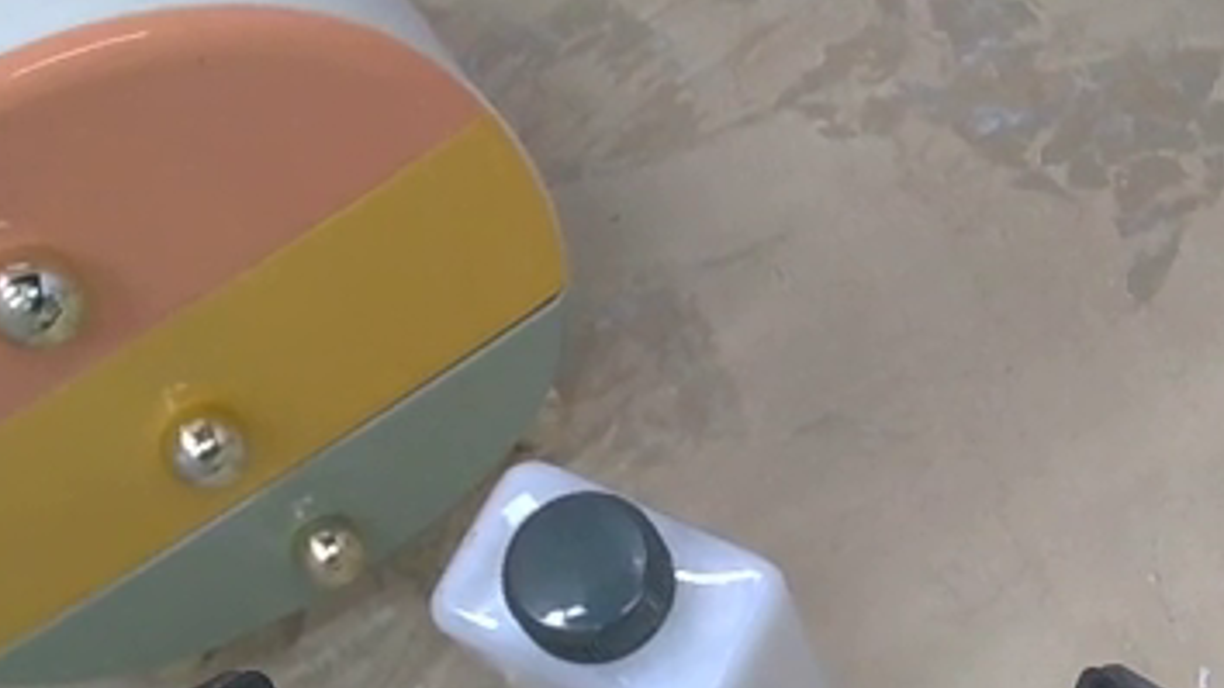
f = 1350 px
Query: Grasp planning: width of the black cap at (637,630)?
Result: 0.034 meters
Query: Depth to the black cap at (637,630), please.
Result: 0.284 meters
